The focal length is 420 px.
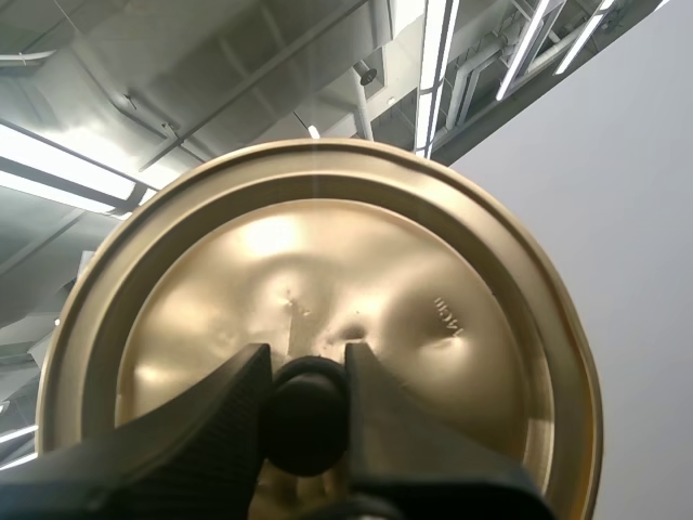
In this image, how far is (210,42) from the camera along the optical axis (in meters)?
1.00

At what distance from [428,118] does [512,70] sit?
0.48 metres

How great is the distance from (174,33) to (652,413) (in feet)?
3.59

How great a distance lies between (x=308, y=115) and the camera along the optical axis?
1.52 m

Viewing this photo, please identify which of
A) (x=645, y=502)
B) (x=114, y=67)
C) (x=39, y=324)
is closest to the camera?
(x=645, y=502)

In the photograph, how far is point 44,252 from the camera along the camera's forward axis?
52.02 inches

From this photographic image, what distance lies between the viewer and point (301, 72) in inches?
48.20

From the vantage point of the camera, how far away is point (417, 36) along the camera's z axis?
1.50m

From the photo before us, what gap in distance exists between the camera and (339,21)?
112.1cm

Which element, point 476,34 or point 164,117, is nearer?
point 164,117

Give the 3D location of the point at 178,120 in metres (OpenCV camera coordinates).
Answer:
(-0.479, -0.376, 1.140)

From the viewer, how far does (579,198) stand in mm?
322

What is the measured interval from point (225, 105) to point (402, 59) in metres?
0.74

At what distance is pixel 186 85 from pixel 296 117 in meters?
0.45

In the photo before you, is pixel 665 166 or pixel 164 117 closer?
pixel 665 166

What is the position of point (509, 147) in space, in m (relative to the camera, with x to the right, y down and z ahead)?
(0.126, -0.090, 0.342)

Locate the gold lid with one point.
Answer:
(324,271)

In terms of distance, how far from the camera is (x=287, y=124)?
1440 millimetres
